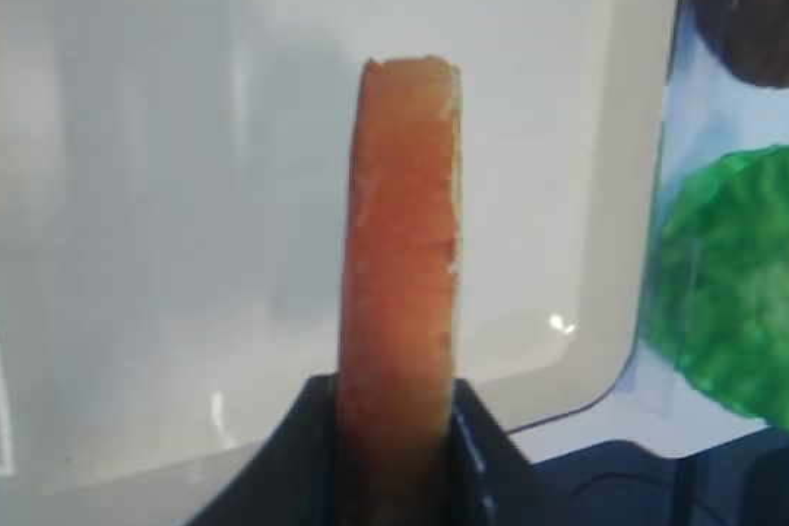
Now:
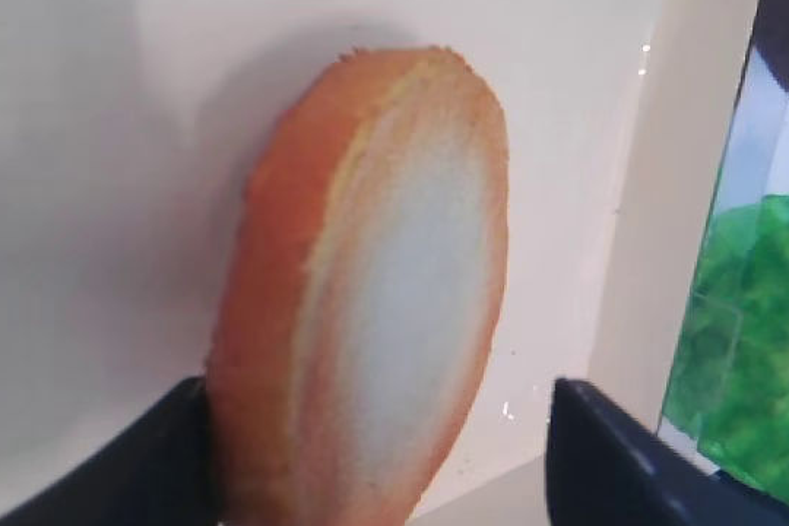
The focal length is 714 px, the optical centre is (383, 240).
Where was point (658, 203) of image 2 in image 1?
[620, 146]
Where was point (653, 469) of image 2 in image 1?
on the gripper
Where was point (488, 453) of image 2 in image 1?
[491, 343]
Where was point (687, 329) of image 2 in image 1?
[663, 262]
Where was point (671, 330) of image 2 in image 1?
[638, 249]
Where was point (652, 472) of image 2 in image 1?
on the gripper
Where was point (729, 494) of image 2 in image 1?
on the gripper
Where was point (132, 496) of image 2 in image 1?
on the gripper
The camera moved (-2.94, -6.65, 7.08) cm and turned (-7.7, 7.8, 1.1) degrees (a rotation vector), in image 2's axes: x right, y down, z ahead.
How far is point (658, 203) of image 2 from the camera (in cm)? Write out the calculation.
Same point in image 1: (620, 146)
Lens distortion: small
With the camera's turn undone = (620, 146) rotated by (7.7, -7.8, -1.1) degrees = (518, 47)
Shift in y = 47 - 203 = -156 px
Pixels from centre = 47 - 240 = -193 px
Depth = (focal length × move down - pixels from centre × move ahead) / shift = (714 × (-6.65) - (-193) × 7.08) / (-156) = (-4748.1 - (-1366.44)) / (-156) = -3381.66 / (-156) = 21.7 cm
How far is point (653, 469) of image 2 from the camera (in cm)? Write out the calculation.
Same point in image 1: it moves with the camera, so can't triangulate
Depth by eye ≈ 8.6 cm
